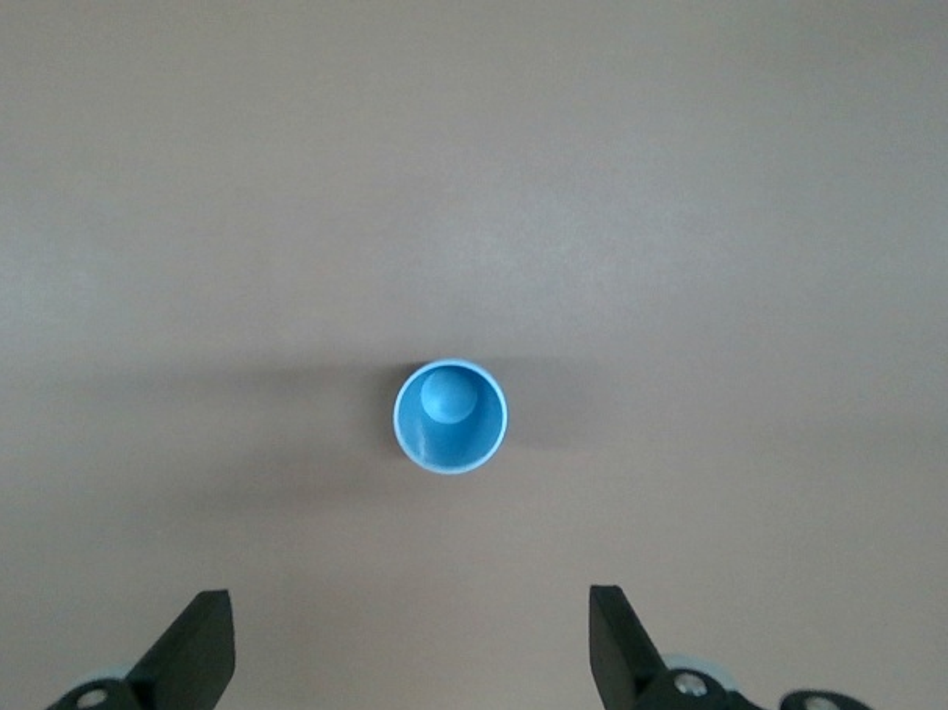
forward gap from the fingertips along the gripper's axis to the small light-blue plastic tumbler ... 0.349 m
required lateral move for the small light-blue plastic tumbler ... right
